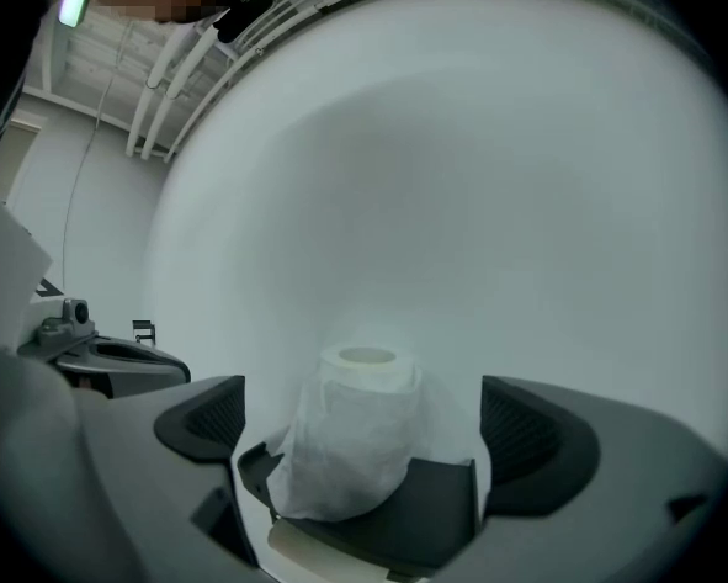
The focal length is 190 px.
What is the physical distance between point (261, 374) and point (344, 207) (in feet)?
0.752

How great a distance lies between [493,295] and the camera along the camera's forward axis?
12.5cm

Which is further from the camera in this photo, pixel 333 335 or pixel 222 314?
pixel 222 314

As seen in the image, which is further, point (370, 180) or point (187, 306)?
point (187, 306)

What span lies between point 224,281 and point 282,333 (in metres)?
0.166

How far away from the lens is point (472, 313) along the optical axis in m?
0.130

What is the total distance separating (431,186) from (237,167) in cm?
40.4

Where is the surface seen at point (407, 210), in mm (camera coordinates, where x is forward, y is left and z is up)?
(156, -39, 72)

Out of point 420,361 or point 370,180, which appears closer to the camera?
point 420,361

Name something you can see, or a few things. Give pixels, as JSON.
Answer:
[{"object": "roll", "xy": [354, 439]}]

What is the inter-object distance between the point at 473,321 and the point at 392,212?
0.115 m

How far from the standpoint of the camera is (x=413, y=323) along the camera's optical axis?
147 millimetres

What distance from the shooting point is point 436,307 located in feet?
0.463

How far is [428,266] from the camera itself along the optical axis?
14.6 centimetres

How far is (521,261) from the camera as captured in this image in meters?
0.117

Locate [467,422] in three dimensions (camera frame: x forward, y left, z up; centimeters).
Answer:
(12.1, -8.4, -10.5)

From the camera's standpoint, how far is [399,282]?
0.154 meters

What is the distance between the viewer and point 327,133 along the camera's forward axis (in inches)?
8.06
